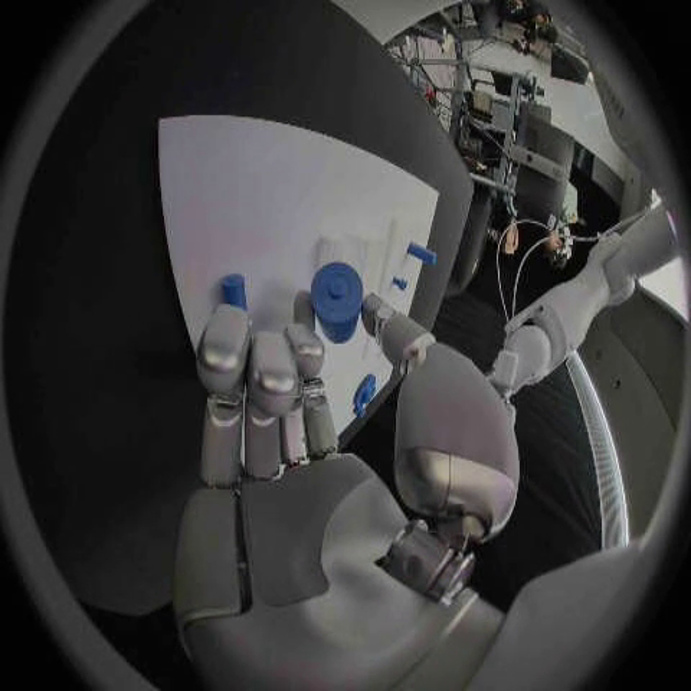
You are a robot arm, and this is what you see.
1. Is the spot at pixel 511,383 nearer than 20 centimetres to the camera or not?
No
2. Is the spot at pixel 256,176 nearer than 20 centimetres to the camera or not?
Yes
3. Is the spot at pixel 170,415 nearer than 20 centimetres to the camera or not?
Yes
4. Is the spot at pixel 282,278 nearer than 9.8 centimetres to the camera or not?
No
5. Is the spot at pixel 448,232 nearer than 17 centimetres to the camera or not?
No
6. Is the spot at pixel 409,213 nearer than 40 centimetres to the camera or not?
Yes
